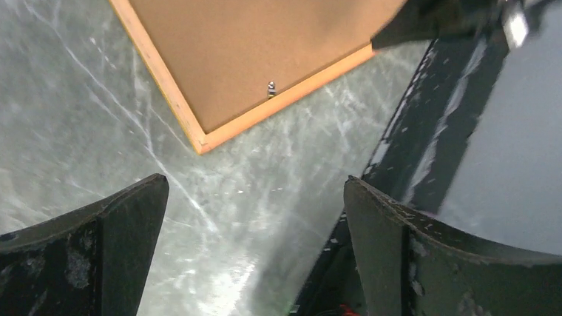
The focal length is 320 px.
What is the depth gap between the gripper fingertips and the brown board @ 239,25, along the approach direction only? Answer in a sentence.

To be level with the brown board @ 239,25, the gripper must still advance 23.2 centimeters.

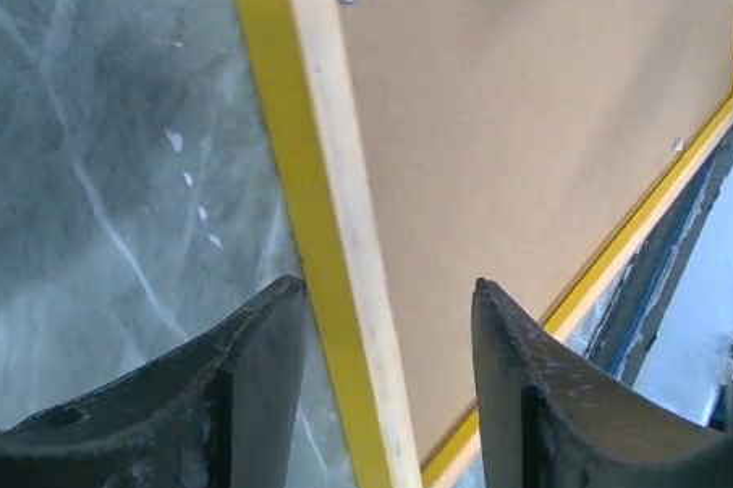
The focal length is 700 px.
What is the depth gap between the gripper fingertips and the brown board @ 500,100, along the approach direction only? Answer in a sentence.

To be level with the brown board @ 500,100, the gripper must still advance 11.6 centimeters.

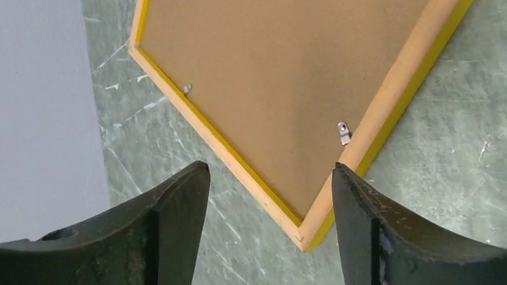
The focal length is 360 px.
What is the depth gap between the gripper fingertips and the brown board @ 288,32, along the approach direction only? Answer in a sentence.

To be level with the brown board @ 288,32, the gripper must still advance 16.0 centimeters.

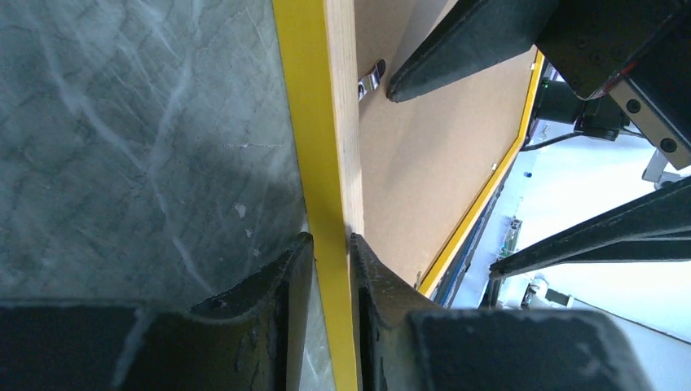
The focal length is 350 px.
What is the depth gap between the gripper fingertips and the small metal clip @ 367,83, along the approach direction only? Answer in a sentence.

To be level with the small metal clip @ 367,83, the gripper must still advance 4.7 centimeters.

